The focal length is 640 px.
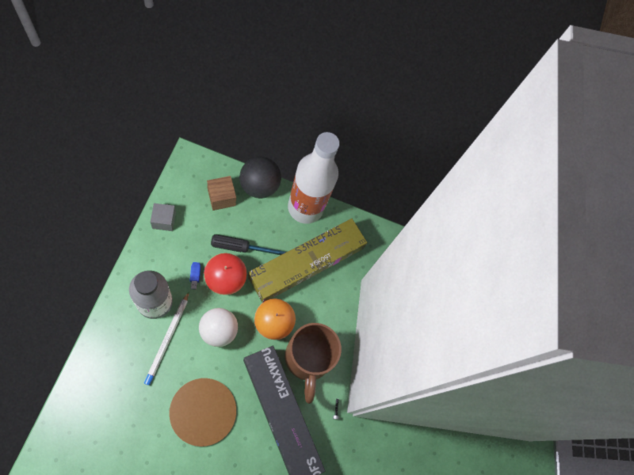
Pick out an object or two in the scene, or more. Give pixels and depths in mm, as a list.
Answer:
- ball (260,177): 982 mm
- coaster (202,412): 918 mm
- pencil (166,340): 939 mm
- cube (162,217): 974 mm

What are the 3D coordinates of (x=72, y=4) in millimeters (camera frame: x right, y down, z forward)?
(-796, -760, 2072)

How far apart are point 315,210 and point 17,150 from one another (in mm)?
1290

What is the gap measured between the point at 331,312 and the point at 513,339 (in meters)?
0.595

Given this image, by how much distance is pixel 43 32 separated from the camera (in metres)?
2.026

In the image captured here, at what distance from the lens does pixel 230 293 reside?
95.0 centimetres

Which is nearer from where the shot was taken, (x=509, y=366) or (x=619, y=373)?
(x=619, y=373)

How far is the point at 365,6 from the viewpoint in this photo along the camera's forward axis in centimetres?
223.2

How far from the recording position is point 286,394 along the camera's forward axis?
0.911 metres

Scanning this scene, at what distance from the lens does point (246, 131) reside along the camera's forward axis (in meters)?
2.015

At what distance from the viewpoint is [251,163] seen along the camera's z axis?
3.250ft

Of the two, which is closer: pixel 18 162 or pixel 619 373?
pixel 619 373

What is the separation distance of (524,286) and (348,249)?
593mm

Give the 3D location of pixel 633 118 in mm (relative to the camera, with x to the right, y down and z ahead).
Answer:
(204, -77, 411)

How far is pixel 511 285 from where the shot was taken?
430mm

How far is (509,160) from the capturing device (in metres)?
0.470

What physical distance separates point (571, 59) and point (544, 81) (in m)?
0.022

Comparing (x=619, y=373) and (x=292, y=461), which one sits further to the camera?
(x=292, y=461)
